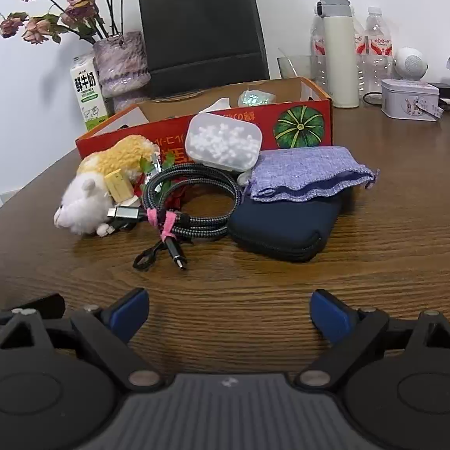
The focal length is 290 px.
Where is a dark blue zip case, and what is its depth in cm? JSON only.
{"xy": [284, 223], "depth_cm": 18.6}
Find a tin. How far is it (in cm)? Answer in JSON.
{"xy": [410, 97], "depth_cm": 39.4}
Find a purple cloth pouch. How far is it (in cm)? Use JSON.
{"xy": [304, 172], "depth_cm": 21.0}
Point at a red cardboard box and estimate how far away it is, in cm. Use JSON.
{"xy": [304, 121], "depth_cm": 29.9}
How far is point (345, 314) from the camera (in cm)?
9.7
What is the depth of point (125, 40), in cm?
52.3
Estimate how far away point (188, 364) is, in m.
0.139
